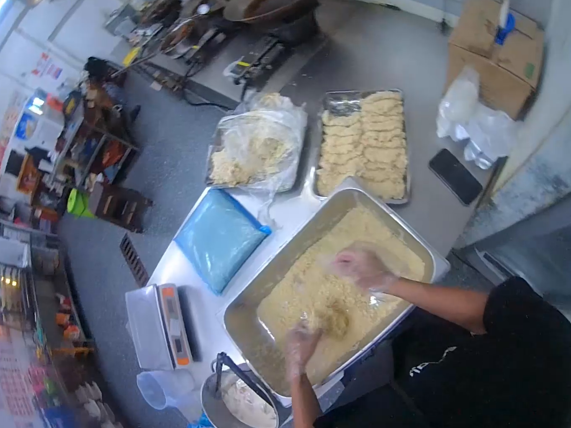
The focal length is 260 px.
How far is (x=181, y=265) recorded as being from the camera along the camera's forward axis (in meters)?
0.86

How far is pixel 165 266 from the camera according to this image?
35.09 inches

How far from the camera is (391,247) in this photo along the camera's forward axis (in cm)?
61.9

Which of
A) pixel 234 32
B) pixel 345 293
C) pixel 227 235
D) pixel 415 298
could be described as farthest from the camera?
pixel 234 32

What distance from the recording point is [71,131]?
145.4 centimetres

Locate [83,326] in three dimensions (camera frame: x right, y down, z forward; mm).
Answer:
(-1866, 1040, 1657)

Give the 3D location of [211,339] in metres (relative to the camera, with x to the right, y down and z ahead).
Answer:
(-0.258, 0.428, 0.785)

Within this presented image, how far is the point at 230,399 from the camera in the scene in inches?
23.85

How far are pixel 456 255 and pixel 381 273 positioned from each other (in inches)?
41.79

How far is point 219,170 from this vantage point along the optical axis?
845mm

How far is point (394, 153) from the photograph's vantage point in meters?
0.65

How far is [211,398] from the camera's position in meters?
0.57

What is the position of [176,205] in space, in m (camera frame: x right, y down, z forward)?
(-0.895, -0.063, 1.993)

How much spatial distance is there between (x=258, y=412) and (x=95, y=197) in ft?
7.53

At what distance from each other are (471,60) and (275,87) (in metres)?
0.70

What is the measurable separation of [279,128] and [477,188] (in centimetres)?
61.2

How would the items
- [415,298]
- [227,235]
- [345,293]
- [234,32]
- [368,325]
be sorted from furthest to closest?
[234,32] > [227,235] > [345,293] > [368,325] > [415,298]

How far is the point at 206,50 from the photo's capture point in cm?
110.7

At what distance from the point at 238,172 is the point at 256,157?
77 mm

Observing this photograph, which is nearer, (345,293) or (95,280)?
(345,293)

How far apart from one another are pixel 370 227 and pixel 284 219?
0.27 m

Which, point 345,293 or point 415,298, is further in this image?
point 345,293

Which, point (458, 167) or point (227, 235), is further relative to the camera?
point (227, 235)
